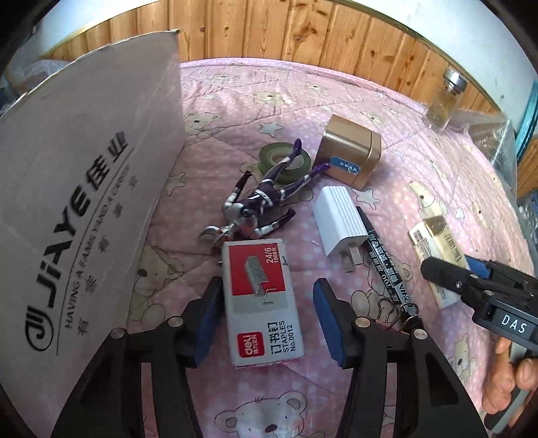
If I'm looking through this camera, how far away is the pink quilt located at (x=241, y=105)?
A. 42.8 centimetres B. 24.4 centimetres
B

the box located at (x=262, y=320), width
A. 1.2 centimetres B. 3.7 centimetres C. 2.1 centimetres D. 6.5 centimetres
B

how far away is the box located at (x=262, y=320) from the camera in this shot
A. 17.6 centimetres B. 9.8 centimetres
B

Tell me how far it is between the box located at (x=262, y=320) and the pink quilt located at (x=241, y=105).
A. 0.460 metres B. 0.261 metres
B

